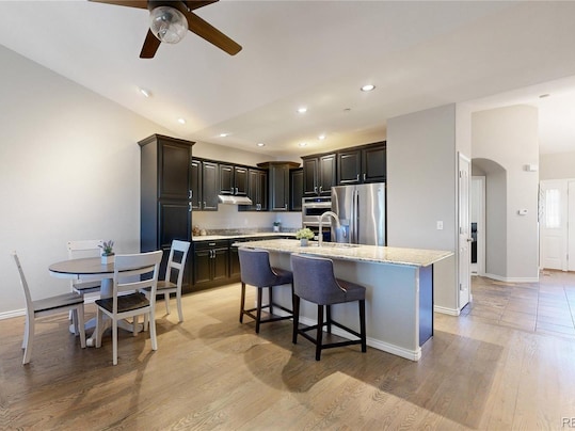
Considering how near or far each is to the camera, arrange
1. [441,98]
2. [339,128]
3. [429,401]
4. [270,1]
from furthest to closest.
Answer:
1. [339,128]
2. [441,98]
3. [270,1]
4. [429,401]

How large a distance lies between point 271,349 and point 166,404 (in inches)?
41.3

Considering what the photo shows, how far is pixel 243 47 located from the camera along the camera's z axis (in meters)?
2.94

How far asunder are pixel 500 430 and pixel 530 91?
3565 millimetres

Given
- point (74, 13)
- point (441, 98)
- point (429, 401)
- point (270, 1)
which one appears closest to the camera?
point (429, 401)

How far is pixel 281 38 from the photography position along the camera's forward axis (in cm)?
275

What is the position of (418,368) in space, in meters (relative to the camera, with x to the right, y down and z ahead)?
(1.10, 1.28, 2.44)

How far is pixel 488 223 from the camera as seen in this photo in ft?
18.9

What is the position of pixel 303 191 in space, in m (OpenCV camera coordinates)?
(0.33, -0.50, 6.03)

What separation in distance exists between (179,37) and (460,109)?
344cm

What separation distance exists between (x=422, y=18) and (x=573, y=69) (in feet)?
6.06

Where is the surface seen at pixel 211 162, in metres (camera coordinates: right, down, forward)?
(-1.43, -1.00, 5.52)

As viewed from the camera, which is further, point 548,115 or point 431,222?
point 548,115

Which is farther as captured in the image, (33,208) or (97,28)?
(33,208)

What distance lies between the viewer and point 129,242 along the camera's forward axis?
4.74 metres

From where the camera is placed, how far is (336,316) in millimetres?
3131

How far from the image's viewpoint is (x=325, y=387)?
86.3 inches

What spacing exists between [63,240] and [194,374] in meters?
3.10

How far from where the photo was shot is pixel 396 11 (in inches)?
86.6

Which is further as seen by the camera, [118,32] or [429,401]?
[118,32]

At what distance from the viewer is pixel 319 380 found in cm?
229

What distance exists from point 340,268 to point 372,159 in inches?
95.0

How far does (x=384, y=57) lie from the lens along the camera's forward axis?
2.62 m
